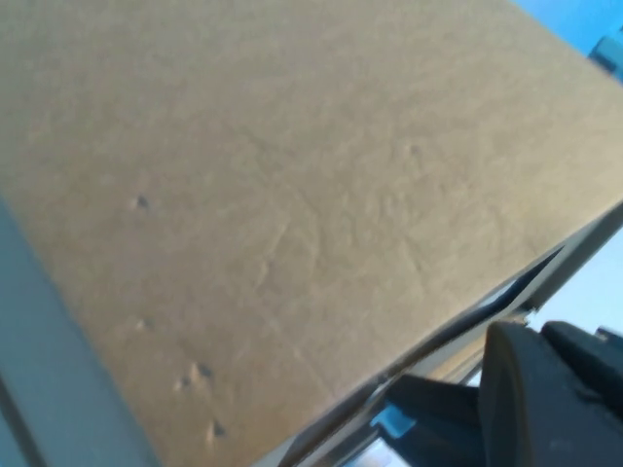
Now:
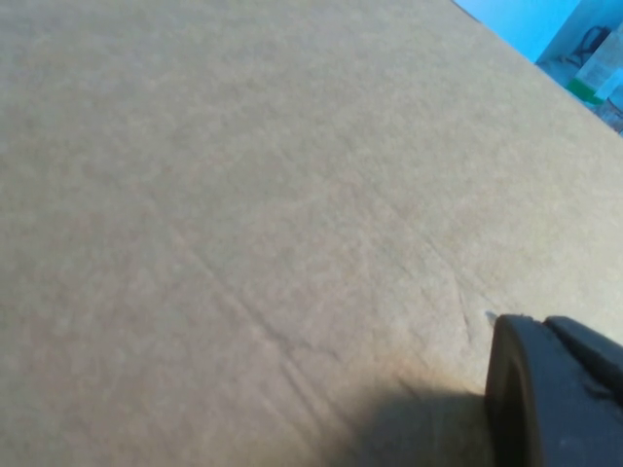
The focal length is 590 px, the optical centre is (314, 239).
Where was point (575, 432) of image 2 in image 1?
on the gripper
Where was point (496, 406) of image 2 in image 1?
on the gripper
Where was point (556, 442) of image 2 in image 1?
on the gripper
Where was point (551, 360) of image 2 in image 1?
on the gripper
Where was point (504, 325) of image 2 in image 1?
on the gripper
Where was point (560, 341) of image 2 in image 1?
on the gripper
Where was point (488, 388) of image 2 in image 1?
on the gripper
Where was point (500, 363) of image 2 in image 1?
on the gripper
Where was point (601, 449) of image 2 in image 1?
on the gripper
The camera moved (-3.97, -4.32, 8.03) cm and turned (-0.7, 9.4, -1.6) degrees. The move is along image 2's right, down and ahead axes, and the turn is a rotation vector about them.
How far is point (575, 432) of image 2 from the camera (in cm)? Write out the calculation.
Match in image 1: it moves with the camera, so can't triangulate
Depth by eye ≈ 7.3 cm
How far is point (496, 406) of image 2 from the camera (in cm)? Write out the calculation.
Match in image 1: it moves with the camera, so can't triangulate
Depth by eye ≈ 10.8 cm
